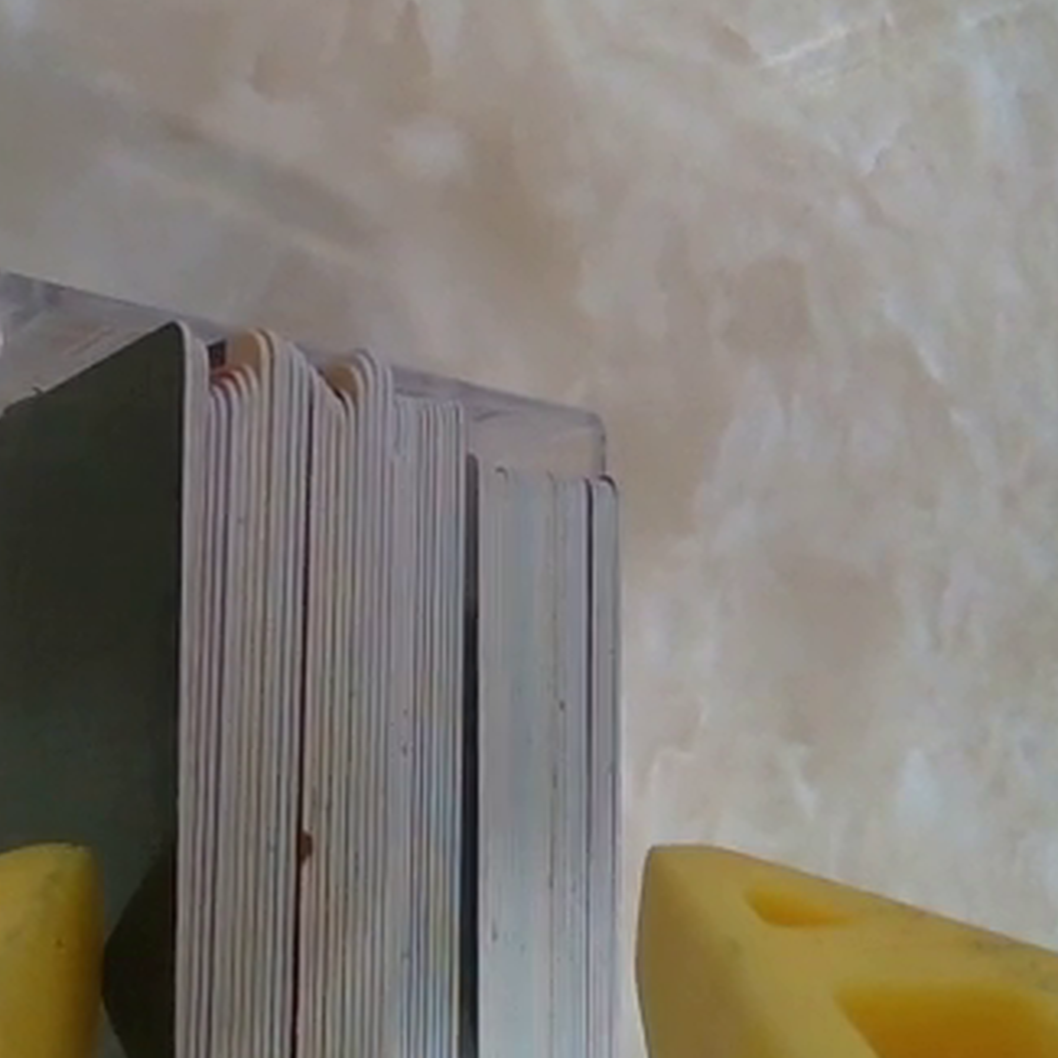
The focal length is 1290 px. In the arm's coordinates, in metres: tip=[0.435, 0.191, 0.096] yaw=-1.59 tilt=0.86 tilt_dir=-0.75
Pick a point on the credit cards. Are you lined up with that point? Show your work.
Credit cards: at (304, 740)
Spot straight below the gripper: (292, 884)
Error right in the image ≈ 0.002 m
Error up in the image ≈ 0.011 m
Image right, in the arm's axes = (cos(yaw), sin(yaw)) = (cos(-1.59), sin(-1.59)) = (-0.019, -1.000)
Image up, in the arm's axes = (-sin(yaw), cos(yaw)) = (1.000, -0.019)
Move = error right × image right + error up × image up = 0.002 × (-0.019, -1.000) + 0.011 × (1.000, -0.019) = (0.011, -0.002) m
New position = tip + move = (0.435, 0.191) + (0.011, -0.002) = (0.446, 0.189) m
Length of the move = √(0.011² + (-0.002)²) = 0.011 m
Lined up (within 0.02 m)? 0.011 < 0.02, so yes
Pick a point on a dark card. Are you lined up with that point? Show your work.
Dark card: at (79, 642)
Spot straight below the gripper: (292, 884)
Error right in the image ≈ -0.009 m
Error up in the image ≈ 0.019 m
Image right, in the arm's axes = (cos(yaw), sin(yaw)) = (cos(-1.59), sin(-1.59)) = (-0.019, -1.000)
Image up, in the arm's axes = (-sin(yaw), cos(yaw)) = (1.000, -0.019)
Move = error right × image right + error up × image up = -0.009 × (-0.019, -1.000) + 0.019 × (1.000, -0.019) = (0.019, 0.009) m
New position = tip + move = (0.435, 0.191) + (0.019, 0.009) = (0.454, 0.200) m
Length of the move = √(0.019² + 0.009²) = 0.021 m
Lined up (within 0.02 m)? 0.021 ≥ 0.02, so no
